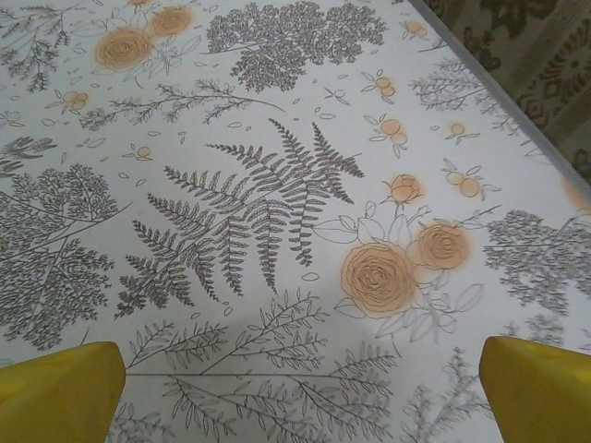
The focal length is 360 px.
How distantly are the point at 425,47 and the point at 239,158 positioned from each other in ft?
0.522

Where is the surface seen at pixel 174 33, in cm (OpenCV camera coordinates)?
(-9.1, -13.8, 26.3)

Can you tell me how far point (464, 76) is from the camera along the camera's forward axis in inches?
9.78

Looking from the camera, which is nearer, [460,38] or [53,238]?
[53,238]

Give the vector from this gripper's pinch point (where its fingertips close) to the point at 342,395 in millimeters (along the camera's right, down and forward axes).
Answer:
(20, 47, 77)

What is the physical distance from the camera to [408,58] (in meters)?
0.255

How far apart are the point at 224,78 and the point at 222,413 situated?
204mm

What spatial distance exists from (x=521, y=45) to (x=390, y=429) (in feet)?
0.935

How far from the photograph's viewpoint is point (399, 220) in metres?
0.206

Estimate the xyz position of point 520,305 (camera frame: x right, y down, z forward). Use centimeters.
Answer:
(11.7, 4.4, 18.7)

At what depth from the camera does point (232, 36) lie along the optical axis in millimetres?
262

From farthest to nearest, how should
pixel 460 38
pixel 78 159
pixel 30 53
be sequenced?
pixel 460 38
pixel 30 53
pixel 78 159

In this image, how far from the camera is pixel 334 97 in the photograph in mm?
241

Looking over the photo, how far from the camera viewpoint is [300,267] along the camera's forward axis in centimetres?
19.5

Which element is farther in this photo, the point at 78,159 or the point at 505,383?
the point at 78,159

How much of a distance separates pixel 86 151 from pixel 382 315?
0.202m

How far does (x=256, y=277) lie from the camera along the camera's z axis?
193 mm

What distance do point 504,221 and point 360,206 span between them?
3.28 inches

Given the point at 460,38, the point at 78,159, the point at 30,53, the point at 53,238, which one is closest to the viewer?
the point at 53,238

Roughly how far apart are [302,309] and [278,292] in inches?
0.61

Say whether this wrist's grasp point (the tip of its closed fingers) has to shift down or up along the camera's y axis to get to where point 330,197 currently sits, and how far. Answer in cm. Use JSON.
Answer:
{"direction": "up", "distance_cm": 5.0}

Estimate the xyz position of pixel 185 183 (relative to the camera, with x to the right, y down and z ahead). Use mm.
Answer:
(-67, -23, 214)

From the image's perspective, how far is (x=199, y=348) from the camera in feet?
0.585

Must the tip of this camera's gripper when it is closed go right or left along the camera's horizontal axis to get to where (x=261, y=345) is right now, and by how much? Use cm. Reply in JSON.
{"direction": "left", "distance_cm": 1.9}

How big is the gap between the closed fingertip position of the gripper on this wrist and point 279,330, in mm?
91

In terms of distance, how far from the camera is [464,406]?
0.169 m
